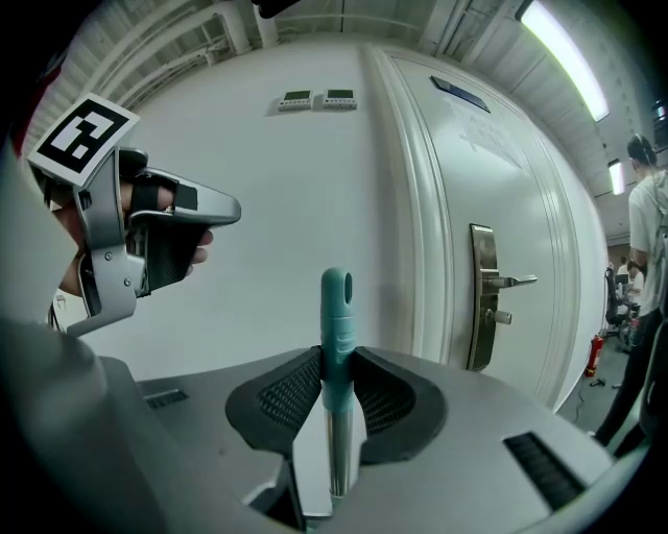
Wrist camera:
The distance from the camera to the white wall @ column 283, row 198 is 0.266 m.
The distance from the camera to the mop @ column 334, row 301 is 0.095 m.
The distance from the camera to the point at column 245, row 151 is 0.272 m.
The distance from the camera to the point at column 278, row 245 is 0.258 m.
